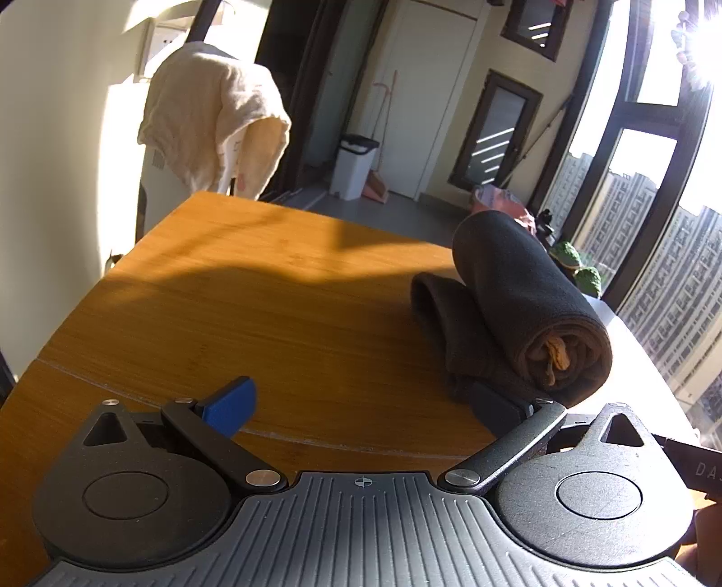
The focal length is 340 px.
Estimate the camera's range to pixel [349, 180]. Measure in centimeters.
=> 199
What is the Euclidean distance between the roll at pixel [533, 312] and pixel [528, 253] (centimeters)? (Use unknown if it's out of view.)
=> 6
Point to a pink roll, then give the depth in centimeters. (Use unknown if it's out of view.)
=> unknown
